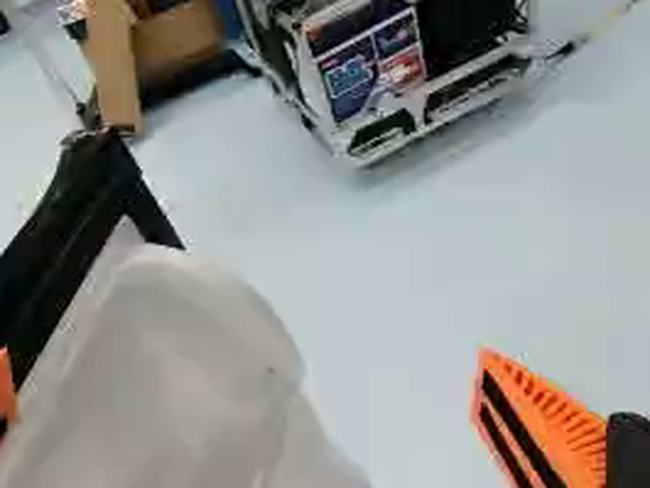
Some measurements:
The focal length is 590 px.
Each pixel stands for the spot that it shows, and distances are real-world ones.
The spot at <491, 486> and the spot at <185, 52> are 1.733 m apart.
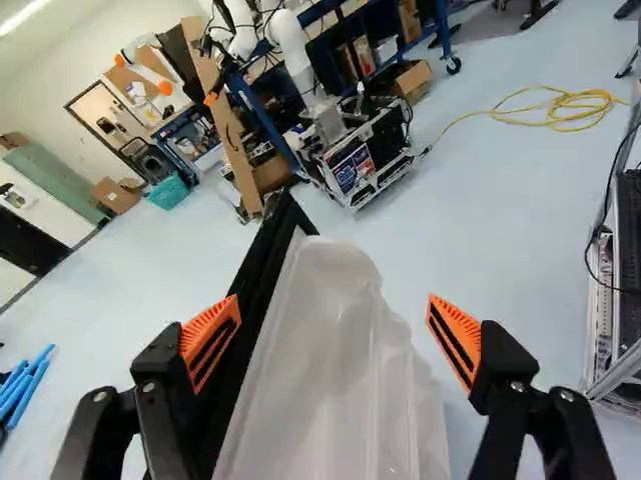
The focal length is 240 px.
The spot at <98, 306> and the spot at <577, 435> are 3.529 m apart.
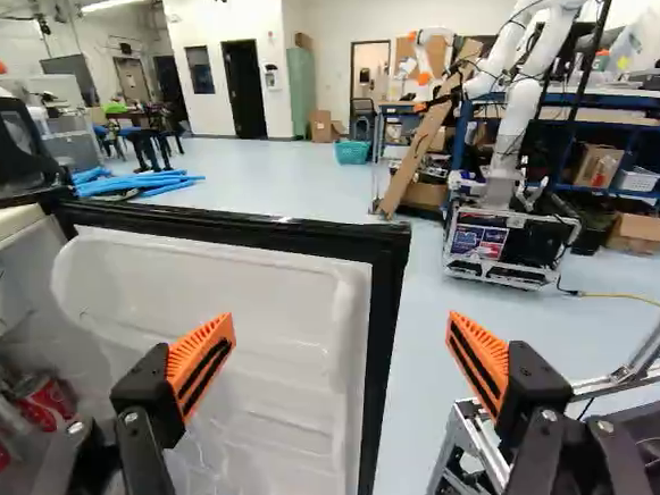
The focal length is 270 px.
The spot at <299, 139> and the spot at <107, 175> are 4.275 m apart.
